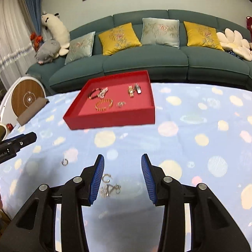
Comparing how far the point at (84, 50) and the point at (26, 147) are from the camera, the farther is the point at (84, 50).
Going straight from the point at (145, 136) to the point at (94, 176) covers 19.2 cm.
Between the point at (84, 50) and the point at (141, 221), the distance is 150.1 cm.
The camera is separated from the point at (145, 136) by 26.2 cm.
